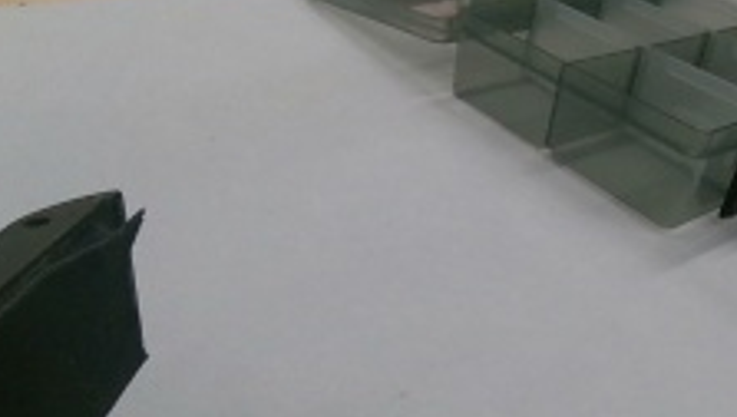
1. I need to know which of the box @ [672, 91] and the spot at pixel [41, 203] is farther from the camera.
box @ [672, 91]
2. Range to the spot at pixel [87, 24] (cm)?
37.0
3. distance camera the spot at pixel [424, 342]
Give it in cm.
20.4
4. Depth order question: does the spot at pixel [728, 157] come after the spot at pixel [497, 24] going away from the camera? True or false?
False
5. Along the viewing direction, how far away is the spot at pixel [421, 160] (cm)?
28.5
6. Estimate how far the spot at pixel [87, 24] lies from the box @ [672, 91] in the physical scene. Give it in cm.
28.2
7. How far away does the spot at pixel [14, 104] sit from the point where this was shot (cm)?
29.6
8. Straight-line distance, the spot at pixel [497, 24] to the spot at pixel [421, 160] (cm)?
8.8
